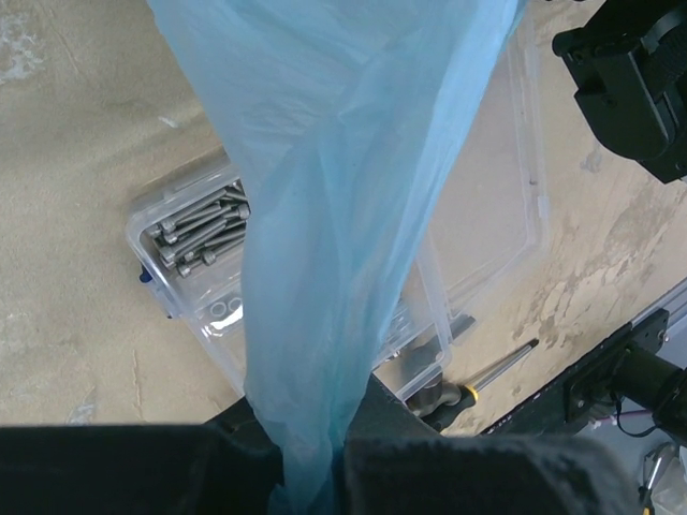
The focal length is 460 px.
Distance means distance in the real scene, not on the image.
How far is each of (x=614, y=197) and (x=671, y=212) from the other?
137 mm

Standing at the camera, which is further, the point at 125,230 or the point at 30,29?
the point at 125,230

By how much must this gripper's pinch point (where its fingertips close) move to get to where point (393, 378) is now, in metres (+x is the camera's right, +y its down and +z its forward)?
(0.040, 0.063, 0.190)

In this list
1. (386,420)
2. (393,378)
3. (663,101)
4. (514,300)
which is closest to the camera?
(386,420)

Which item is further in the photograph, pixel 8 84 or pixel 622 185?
pixel 622 185

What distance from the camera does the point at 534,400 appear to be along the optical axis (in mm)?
499

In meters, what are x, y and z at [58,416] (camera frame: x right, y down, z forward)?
(-0.147, 0.082, 0.239)

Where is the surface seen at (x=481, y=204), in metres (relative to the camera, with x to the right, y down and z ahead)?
(0.104, -0.040, 0.344)

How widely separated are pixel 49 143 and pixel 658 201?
55.3 cm

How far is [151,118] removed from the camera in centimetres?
21.1

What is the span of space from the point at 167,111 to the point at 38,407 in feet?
0.525

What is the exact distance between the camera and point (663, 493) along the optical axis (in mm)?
826

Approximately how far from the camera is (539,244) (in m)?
0.399

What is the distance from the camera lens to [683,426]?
0.490 meters

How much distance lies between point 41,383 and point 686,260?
704 mm

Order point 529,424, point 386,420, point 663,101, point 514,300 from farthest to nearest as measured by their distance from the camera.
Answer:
point 529,424 > point 514,300 > point 663,101 > point 386,420

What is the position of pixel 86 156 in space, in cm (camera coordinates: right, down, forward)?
(-11.2, -4.4, 20.4)

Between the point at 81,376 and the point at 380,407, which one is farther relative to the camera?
the point at 81,376

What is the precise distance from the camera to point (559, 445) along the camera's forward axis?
1.29 inches

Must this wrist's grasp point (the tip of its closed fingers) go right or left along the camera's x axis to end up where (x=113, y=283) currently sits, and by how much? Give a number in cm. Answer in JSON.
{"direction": "left", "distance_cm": 11.0}

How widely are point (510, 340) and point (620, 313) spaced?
207 mm

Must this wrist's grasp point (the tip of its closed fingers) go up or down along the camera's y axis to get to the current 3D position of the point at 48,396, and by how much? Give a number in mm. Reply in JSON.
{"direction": "down", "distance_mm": 44}

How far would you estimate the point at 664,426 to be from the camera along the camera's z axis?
508mm

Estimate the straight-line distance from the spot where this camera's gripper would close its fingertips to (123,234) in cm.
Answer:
13.2

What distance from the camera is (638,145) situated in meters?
0.186

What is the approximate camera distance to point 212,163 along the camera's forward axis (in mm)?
230

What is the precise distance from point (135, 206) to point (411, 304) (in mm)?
189
